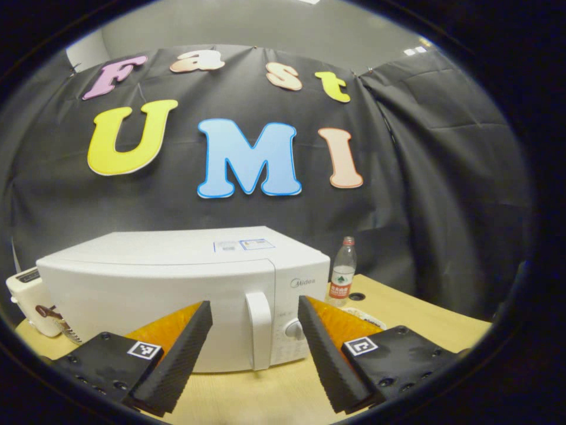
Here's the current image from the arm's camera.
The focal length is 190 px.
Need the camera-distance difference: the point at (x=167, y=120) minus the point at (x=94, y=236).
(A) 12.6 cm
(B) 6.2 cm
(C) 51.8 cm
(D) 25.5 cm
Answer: A
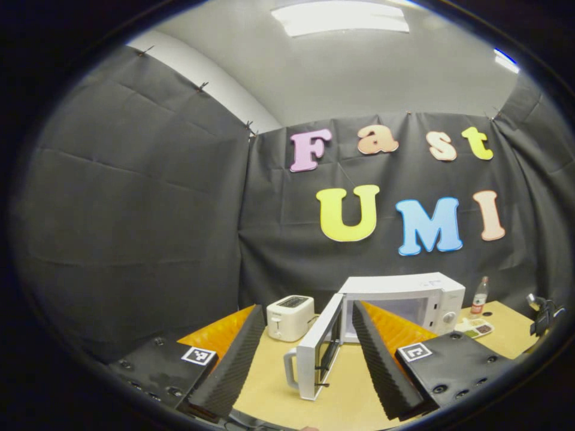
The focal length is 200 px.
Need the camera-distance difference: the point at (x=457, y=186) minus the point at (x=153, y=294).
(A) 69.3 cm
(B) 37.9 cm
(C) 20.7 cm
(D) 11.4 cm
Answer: D
